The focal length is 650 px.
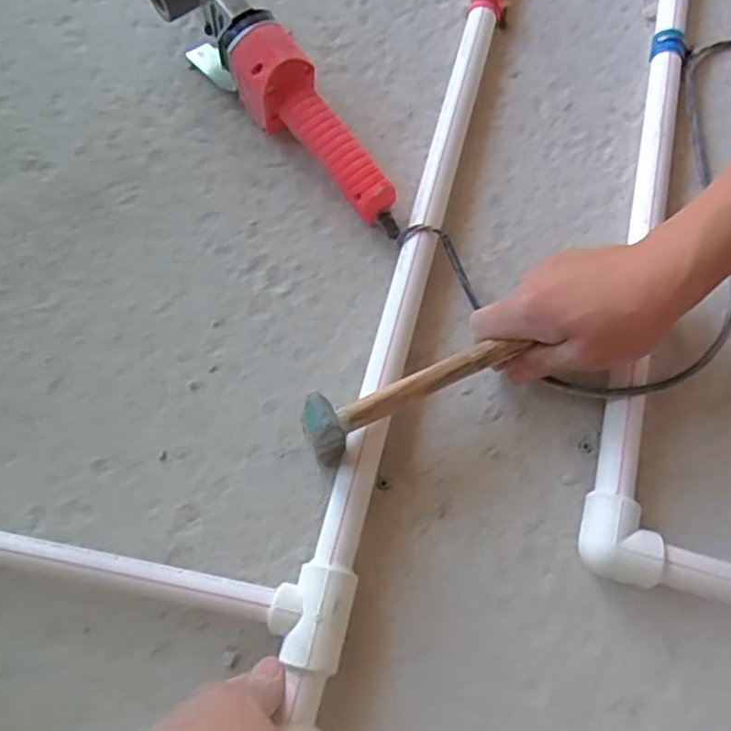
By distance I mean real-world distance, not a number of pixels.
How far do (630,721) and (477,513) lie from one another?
0.497 feet

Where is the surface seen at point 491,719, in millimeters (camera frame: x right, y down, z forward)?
(78, 216, 410)

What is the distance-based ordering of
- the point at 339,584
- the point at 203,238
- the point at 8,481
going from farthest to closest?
the point at 203,238, the point at 8,481, the point at 339,584

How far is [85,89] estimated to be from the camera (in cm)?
56.6

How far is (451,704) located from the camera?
41.5 centimetres

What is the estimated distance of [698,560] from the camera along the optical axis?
0.418 metres

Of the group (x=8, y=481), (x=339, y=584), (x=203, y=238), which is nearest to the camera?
(x=339, y=584)

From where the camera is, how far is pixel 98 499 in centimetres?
46.0

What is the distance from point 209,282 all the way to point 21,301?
14.2 centimetres

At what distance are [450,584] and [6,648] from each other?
285 mm

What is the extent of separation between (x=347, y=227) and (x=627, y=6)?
1.168 feet

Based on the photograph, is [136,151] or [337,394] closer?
[337,394]

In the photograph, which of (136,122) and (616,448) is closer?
(616,448)

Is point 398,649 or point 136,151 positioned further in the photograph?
point 136,151

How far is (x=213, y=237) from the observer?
0.523m

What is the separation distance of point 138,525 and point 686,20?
24.88 inches

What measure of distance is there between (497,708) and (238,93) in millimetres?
497

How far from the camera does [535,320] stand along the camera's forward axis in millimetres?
412

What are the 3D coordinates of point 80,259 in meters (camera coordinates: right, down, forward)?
(-0.224, -0.085, 0.518)

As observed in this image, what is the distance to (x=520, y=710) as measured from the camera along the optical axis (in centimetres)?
41.0

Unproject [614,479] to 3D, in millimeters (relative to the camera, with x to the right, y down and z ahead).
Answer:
(166, 74, 431)

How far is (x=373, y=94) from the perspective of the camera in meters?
0.563

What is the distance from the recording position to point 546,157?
54.4 centimetres
